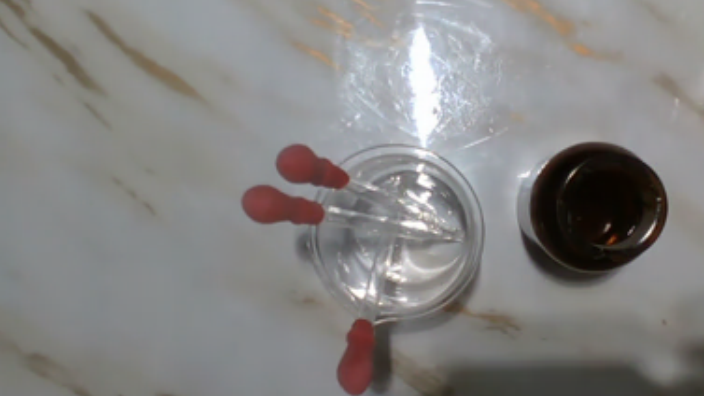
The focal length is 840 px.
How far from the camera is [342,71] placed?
0.431m

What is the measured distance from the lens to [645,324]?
0.415 m

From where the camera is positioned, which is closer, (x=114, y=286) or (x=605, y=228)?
(x=605, y=228)

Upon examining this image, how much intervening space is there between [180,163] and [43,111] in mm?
73

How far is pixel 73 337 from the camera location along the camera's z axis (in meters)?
0.443

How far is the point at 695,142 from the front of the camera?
0.413 meters

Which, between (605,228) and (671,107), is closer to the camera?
(605,228)

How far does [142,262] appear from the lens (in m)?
0.440

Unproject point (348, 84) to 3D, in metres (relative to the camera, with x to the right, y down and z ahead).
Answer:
(-0.002, -0.057, 0.431)

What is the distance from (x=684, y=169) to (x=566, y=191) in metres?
0.126

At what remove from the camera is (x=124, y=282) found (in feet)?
1.446

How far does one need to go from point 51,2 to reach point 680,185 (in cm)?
33.0

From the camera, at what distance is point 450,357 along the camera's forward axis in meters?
0.425

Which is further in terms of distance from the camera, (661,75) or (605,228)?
(661,75)

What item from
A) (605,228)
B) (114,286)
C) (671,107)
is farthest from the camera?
(114,286)

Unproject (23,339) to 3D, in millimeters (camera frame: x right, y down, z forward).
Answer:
(-165, 71, 446)

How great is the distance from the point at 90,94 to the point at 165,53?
4.3cm

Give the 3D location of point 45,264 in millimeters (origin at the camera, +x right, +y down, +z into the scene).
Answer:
(-153, 34, 445)

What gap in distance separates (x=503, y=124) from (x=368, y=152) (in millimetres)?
70

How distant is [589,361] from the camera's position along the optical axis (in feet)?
1.370

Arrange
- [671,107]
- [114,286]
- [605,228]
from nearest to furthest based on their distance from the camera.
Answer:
[605,228], [671,107], [114,286]

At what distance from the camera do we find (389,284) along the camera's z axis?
426mm

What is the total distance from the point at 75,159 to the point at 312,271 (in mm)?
132
